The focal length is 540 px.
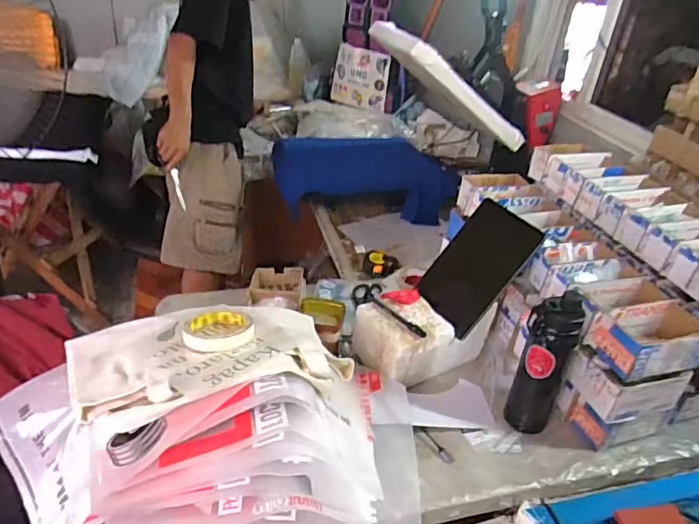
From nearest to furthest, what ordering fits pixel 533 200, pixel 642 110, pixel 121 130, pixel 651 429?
pixel 651 429
pixel 533 200
pixel 642 110
pixel 121 130

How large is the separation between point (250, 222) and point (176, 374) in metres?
1.87

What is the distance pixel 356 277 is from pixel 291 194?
0.40 metres

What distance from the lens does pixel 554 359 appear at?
0.84 meters

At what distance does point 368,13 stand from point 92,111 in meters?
1.23

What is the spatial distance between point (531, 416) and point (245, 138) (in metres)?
1.71

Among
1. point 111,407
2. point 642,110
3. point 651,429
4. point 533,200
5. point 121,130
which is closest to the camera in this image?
point 111,407

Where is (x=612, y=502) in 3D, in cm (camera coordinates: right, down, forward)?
(30.5, 27.9, 60.8)

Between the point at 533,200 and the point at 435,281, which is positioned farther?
the point at 533,200

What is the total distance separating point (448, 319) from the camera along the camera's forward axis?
100.3 cm

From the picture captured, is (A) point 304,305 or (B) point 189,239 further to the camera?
(B) point 189,239

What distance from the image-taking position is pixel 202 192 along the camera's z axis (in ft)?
5.32

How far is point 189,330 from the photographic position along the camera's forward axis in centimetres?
78.0

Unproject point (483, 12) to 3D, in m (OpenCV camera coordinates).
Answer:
(0.413, -0.766, 1.631)

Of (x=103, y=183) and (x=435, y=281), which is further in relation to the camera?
(x=103, y=183)

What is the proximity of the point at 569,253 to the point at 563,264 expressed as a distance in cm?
5.2

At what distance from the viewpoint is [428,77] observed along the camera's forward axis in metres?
1.51

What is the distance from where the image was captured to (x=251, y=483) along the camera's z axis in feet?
2.35

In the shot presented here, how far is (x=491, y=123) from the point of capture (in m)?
1.59

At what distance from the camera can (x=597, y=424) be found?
2.961ft

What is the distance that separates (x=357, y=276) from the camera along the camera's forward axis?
4.432ft

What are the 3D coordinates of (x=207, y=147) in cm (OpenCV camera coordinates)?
(-41.4, -33.6, 159.4)

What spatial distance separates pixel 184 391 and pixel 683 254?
84.3cm
